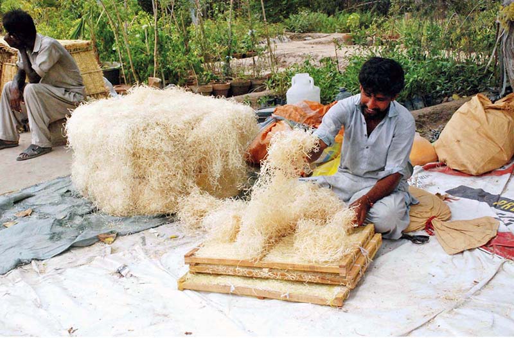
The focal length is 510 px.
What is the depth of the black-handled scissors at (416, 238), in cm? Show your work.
Opposite edges: (400, 237), (429, 240)
Physical span across the line of sight ≈ 17.0 cm
Span in pixels = sqrt((429 - 400)^2 + (240 - 237)^2) = 29 px
Depth = focal length * physical span / span in pixels = 510 * 17.0 / 29 = 299.0 cm
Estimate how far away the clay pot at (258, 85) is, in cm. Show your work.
Opposite edges: (250, 86), (265, 86)
Physical span across the line of sight ≈ 22.4 cm
Span in pixels = 265 - 250 = 15 px
Depth = focal length * physical span / span in pixels = 510 * 22.4 / 15 = 761.6 cm
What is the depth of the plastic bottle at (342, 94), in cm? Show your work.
Opposite edges: (334, 99), (351, 93)
Physical span across the line of sight ≈ 17.2 cm
Span in pixels = sqrt((351 - 334)^2 + (99 - 93)^2) = 18 px
Depth = focal length * physical span / span in pixels = 510 * 17.2 / 18 = 487.3 cm
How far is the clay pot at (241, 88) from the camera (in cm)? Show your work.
Opposite edges: (230, 86), (250, 86)
Physical span across the line of sight ≈ 30.2 cm
Span in pixels = 250 - 230 = 20 px
Depth = focal length * physical span / span in pixels = 510 * 30.2 / 20 = 770.1 cm
